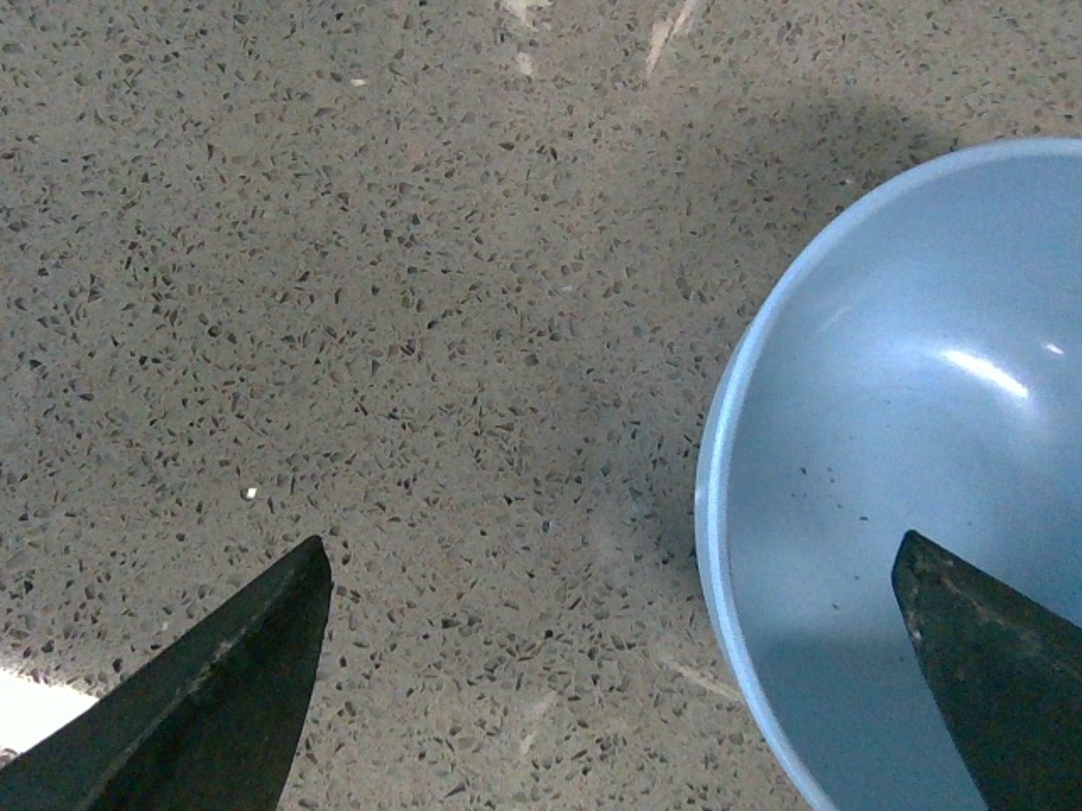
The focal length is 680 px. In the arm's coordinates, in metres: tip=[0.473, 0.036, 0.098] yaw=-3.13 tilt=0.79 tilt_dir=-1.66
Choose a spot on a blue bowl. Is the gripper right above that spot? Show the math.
Blue bowl: at (900, 392)
Going straight down, the gripper lands at: (550, 569)
Error right in the picture ≈ 0.087 m
Error up in the picture ≈ 0.045 m
Picture right, in the arm's axes = (cos(yaw), sin(yaw)) = (cos(-3.13), sin(-3.13)) = (-1.000, -0.012)
Picture up, in the arm's axes = (-sin(yaw), cos(yaw)) = (0.012, -1.000)
Move = error right × picture right + error up × picture up = 0.087 × (-1.000, -0.012) + 0.045 × (0.012, -1.000) = (-0.086, -0.046) m
Goal = tip + move = (0.473, 0.036) + (-0.086, -0.046) = (0.387, -0.010) m
Length of the move = √((-0.086)² + (-0.046)²) = 0.098 m
Lined up (within 0.02 m)? 0.098 ≥ 0.02, so no
